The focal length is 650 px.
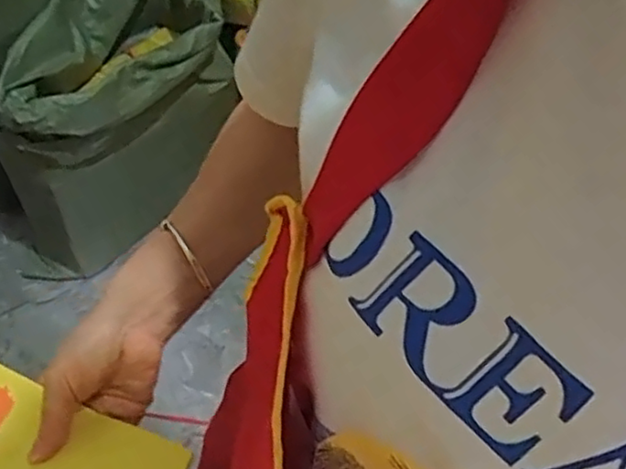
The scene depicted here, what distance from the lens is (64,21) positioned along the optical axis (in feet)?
4.31

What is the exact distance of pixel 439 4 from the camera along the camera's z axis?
0.572ft

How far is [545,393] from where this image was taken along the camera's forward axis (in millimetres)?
170

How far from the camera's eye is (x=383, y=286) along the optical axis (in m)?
0.19

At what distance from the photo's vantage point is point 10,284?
1.48m

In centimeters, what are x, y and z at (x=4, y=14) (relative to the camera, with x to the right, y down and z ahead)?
(-67.8, -48.6, 134.5)

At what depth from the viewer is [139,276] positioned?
38.8 centimetres

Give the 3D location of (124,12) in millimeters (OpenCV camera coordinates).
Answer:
(-429, -506, 1434)

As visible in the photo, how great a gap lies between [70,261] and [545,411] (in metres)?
1.45

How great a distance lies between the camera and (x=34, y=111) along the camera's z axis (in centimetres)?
110.8

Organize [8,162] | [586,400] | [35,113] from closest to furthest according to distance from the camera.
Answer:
1. [586,400]
2. [35,113]
3. [8,162]

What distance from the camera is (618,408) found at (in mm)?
163

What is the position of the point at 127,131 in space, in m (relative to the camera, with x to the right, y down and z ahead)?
(-0.374, -0.208, 1.267)

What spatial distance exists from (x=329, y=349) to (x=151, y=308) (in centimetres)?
21.3

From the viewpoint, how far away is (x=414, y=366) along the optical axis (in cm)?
18.3

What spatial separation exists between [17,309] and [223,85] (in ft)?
2.35

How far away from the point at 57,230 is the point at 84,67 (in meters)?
0.38

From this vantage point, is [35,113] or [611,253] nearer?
[611,253]

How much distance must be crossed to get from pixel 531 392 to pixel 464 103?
3.04 inches

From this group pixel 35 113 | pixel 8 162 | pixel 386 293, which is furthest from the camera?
pixel 8 162

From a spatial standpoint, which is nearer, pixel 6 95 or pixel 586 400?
pixel 586 400

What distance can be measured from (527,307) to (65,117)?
1069 millimetres

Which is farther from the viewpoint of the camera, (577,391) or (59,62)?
(59,62)
